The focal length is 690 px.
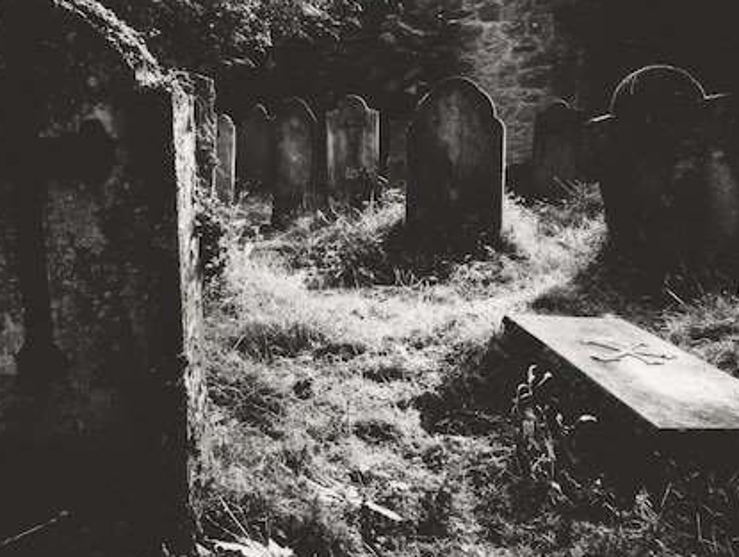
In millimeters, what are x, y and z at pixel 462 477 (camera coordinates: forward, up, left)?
(2443, -694, -322)

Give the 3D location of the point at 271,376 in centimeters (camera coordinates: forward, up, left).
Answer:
(303, -43, 43)

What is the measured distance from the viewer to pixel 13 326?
2069 millimetres

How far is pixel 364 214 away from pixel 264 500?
14.4 feet

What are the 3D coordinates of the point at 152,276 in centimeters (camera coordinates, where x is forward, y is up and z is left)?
(199, 1, 63)

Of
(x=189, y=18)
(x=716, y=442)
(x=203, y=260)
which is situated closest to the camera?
(x=716, y=442)

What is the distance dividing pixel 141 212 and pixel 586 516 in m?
1.65

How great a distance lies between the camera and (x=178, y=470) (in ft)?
6.68

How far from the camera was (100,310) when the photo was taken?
2.04 meters

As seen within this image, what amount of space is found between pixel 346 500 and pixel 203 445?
18.8 inches

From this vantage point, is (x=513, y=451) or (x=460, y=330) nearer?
(x=513, y=451)

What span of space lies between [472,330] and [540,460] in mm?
1490

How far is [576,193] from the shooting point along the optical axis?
7416 mm

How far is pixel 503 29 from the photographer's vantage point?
1120 cm

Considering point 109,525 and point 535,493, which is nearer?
point 109,525

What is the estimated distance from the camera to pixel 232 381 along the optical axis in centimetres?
296

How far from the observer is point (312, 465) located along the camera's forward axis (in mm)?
2385

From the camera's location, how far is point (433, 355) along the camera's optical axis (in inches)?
141

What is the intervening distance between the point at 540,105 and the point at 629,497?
9.50 metres

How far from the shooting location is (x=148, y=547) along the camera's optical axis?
1.90 meters

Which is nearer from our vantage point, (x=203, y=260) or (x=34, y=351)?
(x=34, y=351)

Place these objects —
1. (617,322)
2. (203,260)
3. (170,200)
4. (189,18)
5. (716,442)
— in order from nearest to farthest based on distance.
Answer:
1. (170,200)
2. (716,442)
3. (617,322)
4. (203,260)
5. (189,18)

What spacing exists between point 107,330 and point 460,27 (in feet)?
35.0
